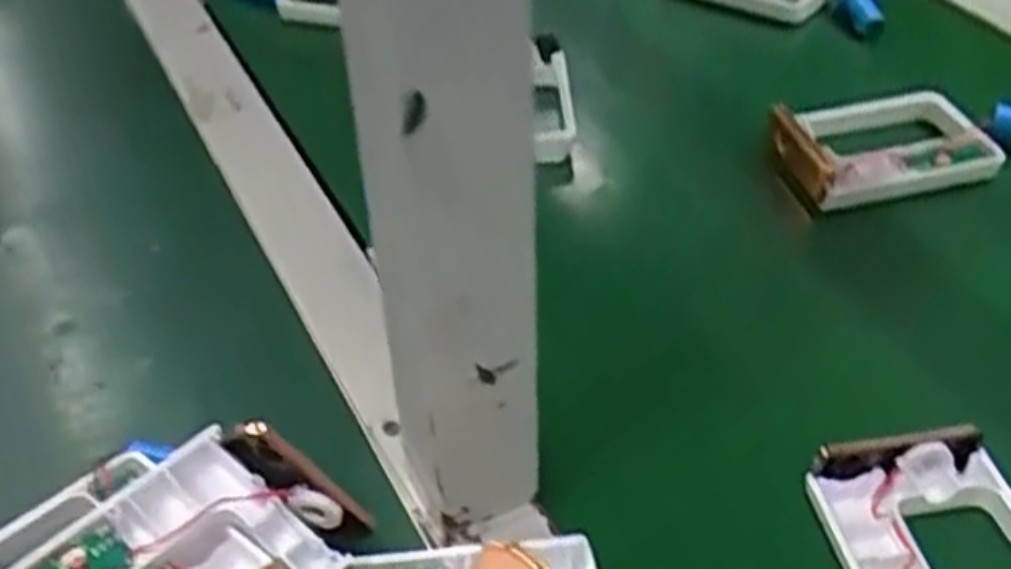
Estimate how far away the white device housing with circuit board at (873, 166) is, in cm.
53.9
